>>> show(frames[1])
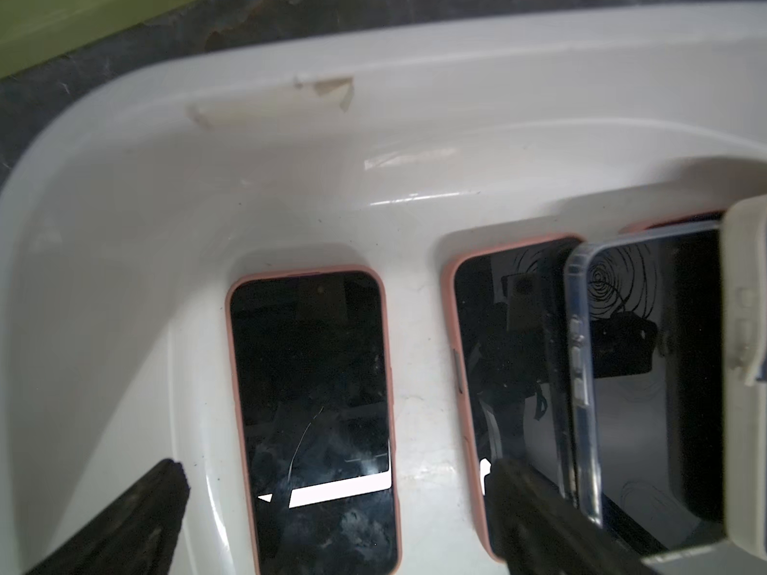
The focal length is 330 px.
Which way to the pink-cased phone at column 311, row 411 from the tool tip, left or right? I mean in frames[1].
Left.
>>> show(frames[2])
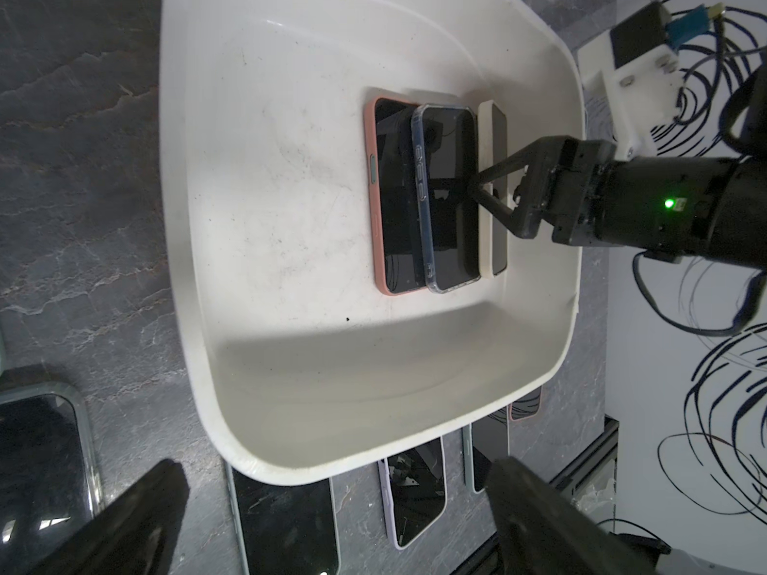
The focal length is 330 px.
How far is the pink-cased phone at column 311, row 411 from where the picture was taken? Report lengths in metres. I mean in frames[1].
Approx. 0.156 meters.
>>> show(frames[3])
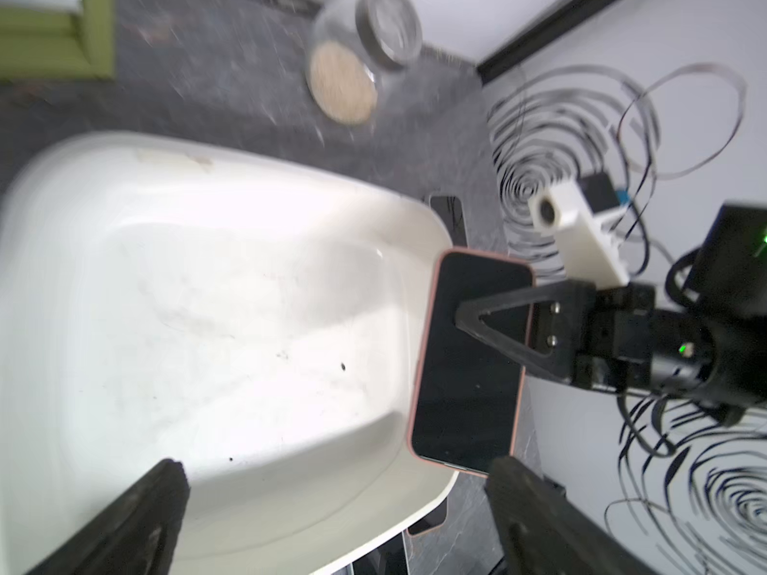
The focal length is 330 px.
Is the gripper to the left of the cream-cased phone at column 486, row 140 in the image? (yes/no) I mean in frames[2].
Yes.
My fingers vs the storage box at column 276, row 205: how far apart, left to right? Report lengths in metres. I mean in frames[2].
Left: 0.041 meters.
